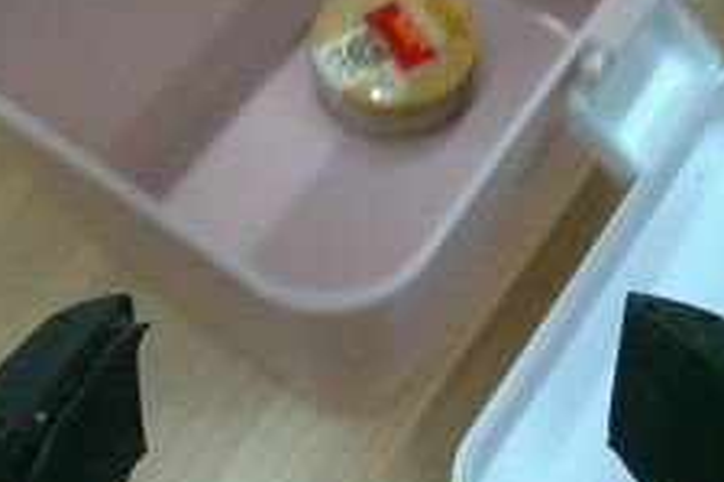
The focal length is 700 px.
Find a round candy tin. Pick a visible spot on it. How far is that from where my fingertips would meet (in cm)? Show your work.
Where the fingertips would meet: pixel (364, 344), depth ≈ 11.4 cm
Round candy tin: pixel (392, 37), depth ≈ 29.0 cm
Forward = object depth − fingertip depth = 29.0 − 11.4 = 17.6 cm
Right of the fingertips ≈ 2.7 cm
Down from the fingertips ≈ -11.5 cm
Total distance = √(forward² + right² + down²) = √(17.6² + 2.7² + (-11.5)²) = 21.2 cm
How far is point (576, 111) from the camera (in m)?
0.179
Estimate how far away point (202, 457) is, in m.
0.261
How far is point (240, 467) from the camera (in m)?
0.259
